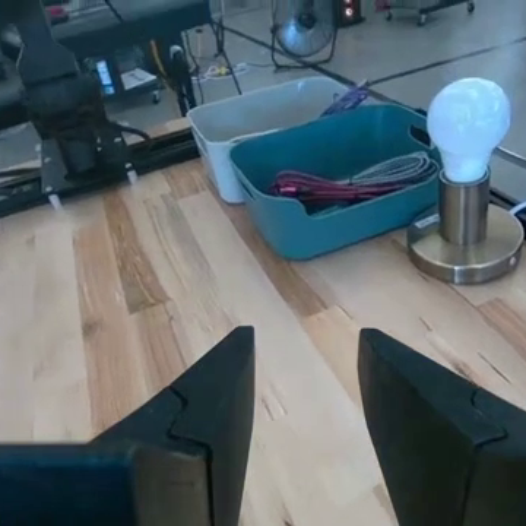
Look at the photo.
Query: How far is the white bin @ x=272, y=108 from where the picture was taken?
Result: Roughly 63.7 centimetres from the viewpoint.
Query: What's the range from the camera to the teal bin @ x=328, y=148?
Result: 53.7 centimetres, roughly.
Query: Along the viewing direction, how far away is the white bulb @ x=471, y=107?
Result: It's 33.8 centimetres away.
